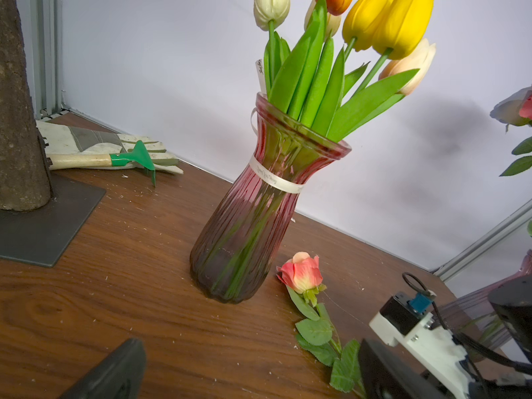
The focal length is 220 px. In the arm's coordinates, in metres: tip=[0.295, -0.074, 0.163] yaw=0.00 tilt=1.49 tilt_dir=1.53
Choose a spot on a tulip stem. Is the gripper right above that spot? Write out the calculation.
Tulip stem: pixel (389, 50)
Going straight down, the gripper lands: below the image
Offset right in the image ≈ 0.052 m
Offset up in the image ≈ 0.161 m
Image right, in the arm's axes = (cos(yaw), sin(yaw)) = (cos(0.00), sin(0.00)) = (1.000, 0.000)
Image up, in the arm's axes = (-sin(yaw), cos(yaw)) = (0.000, 1.000)
Move = offset right × image right + offset up × image up = 0.052 × (1.000, 0.000) + 0.161 × (0.000, 1.000) = (0.052, 0.161) m
Goal = tip + move = (0.295, -0.074) + (0.052, 0.161) = (0.347, 0.087) m
Length of the move = √(0.052² + 0.161²) = 0.169 m
Lined up (within 0.02 m)? 0.169 ≥ 0.02, so no
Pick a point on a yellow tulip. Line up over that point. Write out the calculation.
Yellow tulip: pixel (400, 32)
Going straight down, the gripper lands: below the image
Offset right in the image ≈ 0.049 m
Offset up in the image ≈ 0.155 m
Image right, in the arm's axes = (cos(yaw), sin(yaw)) = (cos(0.00), sin(0.00)) = (1.000, 0.000)
Image up, in the arm's axes = (-sin(yaw), cos(yaw)) = (0.000, 1.000)
Move = offset right × image right + offset up × image up = 0.049 × (1.000, 0.000) + 0.155 × (0.000, 1.000) = (0.049, 0.155) m
Goal = tip + move = (0.295, -0.074) + (0.049, 0.155) = (0.344, 0.081) m
Length of the move = √(0.049² + 0.155²) = 0.163 m
Lined up before the move (within 0.02 m)? 0.163 ≥ 0.02, so no
